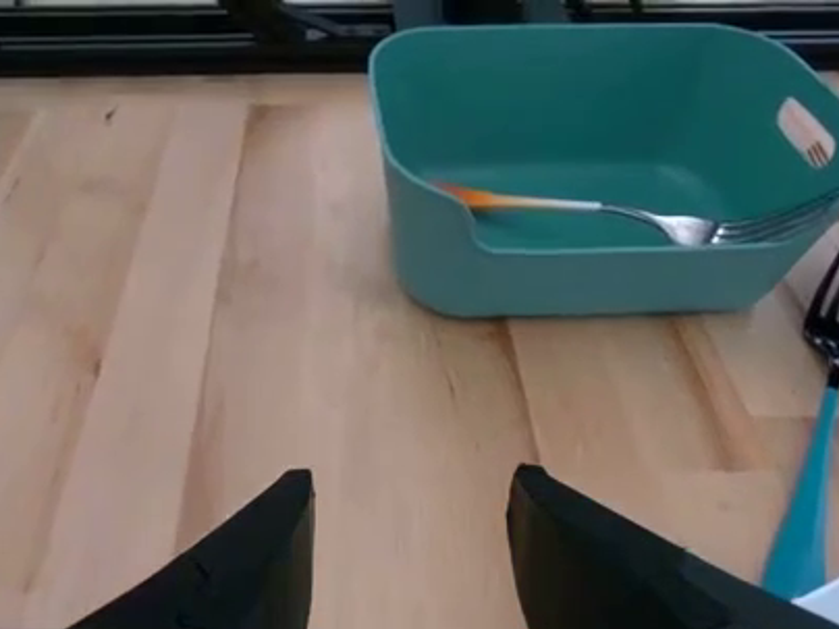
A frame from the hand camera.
Calling sorted(objects, key=lambda o: o.y) on pixel coordinates with y pointing down, which is first, the blue-handled fork at pixel (819, 434) or the orange-handled fork at pixel (607, 208)?

the orange-handled fork

If this image were shown on a transparent display and viewed from its front, is the orange-handled fork at pixel (607, 208) to the right or left of the blue-handled fork at pixel (819, 434)?

left

If you ran np.fliplr on the photo, which side would the teal tray at pixel (607, 262) appear on, left or right?

left

Would a block dropped immediately to the image-right of the orange-handled fork at pixel (607, 208) crowd the space between the orange-handled fork at pixel (607, 208) and the blue-handled fork at pixel (819, 434)?

yes

